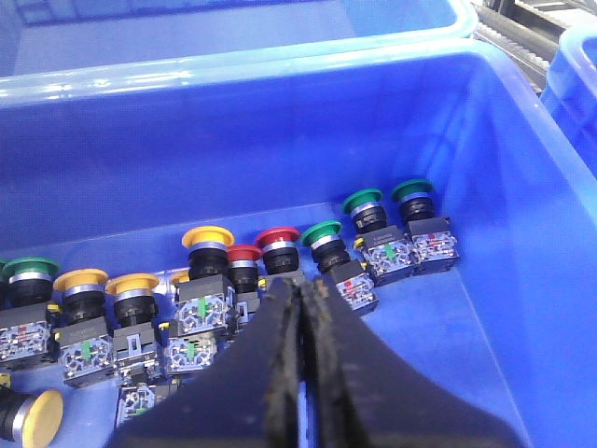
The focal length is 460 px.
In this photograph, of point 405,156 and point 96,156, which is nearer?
point 96,156

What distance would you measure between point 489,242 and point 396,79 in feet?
0.445

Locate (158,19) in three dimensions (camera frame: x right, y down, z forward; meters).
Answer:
(-0.178, -0.232, 0.581)

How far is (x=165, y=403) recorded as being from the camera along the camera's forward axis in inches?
2.37

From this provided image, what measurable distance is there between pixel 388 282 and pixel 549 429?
5.68 inches

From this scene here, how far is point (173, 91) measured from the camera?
28.2 centimetres

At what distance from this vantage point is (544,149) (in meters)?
0.262

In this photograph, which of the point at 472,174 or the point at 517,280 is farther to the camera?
the point at 472,174

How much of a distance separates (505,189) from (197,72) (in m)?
0.213

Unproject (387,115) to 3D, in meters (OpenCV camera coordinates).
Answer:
(0.066, -0.065, 0.340)

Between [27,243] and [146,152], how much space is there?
14.4 centimetres

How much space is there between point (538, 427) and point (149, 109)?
1.091 ft

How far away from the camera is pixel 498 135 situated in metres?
0.302

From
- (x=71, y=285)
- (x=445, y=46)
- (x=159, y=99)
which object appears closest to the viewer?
(x=159, y=99)

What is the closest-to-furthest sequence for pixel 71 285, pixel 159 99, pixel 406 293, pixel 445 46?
pixel 159 99, pixel 445 46, pixel 71 285, pixel 406 293

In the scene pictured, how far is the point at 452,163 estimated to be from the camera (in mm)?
370

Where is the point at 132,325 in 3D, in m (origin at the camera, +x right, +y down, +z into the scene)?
(-0.118, 0.086, 0.325)

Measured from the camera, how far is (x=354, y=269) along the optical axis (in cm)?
35.7

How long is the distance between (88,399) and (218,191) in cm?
17.6

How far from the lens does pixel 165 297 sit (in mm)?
368

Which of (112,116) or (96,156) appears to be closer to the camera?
(112,116)

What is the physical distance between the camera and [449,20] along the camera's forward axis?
340 mm

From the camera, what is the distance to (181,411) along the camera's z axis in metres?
0.058
